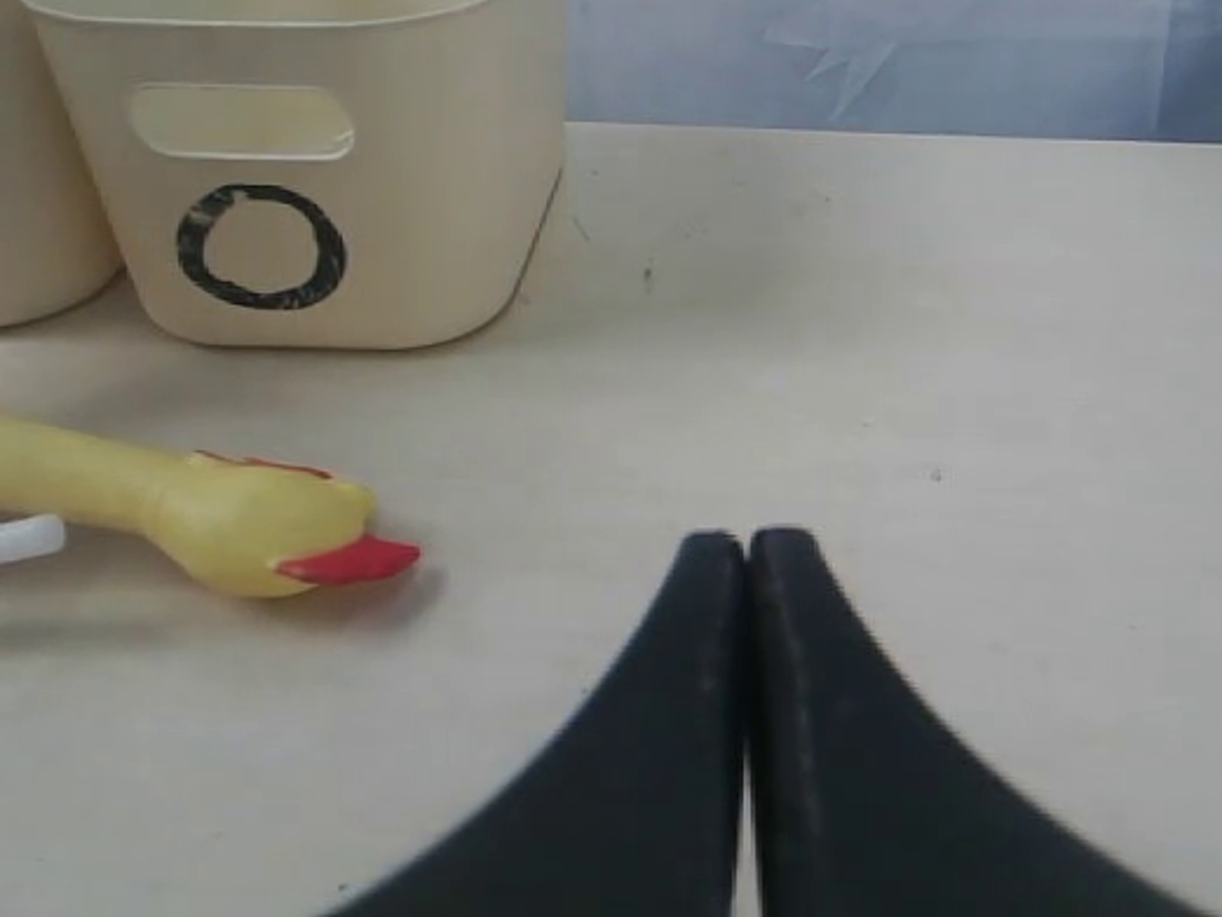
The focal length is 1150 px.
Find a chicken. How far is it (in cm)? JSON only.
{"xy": [252, 528], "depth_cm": 34.8}
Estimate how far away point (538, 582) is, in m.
0.377
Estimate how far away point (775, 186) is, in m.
0.626
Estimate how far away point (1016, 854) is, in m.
0.063
